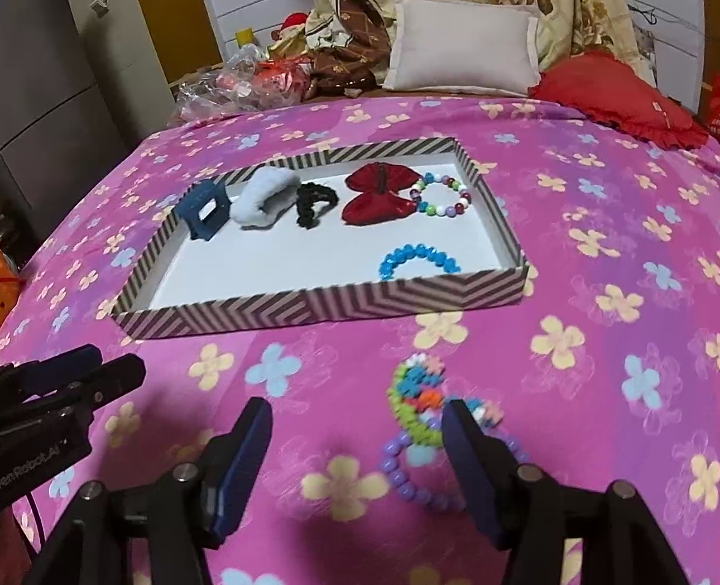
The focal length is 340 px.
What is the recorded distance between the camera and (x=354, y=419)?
18.8 centimetres

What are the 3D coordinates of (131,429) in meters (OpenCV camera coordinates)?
(-0.173, 0.100, 0.200)

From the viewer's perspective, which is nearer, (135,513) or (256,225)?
(135,513)

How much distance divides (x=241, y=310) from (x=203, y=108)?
838 mm

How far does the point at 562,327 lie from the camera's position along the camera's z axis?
20.4 cm

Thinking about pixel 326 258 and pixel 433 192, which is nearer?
pixel 326 258

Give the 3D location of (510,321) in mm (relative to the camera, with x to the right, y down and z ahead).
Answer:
(102, 19, 216)

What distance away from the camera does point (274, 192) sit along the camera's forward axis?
328 millimetres

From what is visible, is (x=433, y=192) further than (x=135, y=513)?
Yes

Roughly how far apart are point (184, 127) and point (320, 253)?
0.77m

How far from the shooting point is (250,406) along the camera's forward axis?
10.7 centimetres

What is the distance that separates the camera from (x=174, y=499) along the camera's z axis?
60 millimetres

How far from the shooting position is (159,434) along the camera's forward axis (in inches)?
7.68

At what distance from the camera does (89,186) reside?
1046mm

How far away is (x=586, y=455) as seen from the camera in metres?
0.14

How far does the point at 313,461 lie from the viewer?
0.17 meters

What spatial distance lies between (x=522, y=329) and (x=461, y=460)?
145 mm

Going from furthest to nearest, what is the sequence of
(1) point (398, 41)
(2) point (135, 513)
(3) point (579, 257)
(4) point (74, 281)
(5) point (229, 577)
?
1. (1) point (398, 41)
2. (4) point (74, 281)
3. (3) point (579, 257)
4. (5) point (229, 577)
5. (2) point (135, 513)

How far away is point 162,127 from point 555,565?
1.91m

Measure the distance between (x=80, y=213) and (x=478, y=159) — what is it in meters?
0.81

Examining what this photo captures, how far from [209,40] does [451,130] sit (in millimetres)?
1168

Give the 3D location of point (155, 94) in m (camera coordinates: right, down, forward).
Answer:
(-0.973, -0.983, 1.229)

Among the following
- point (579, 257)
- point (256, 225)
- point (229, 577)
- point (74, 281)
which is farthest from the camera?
point (74, 281)
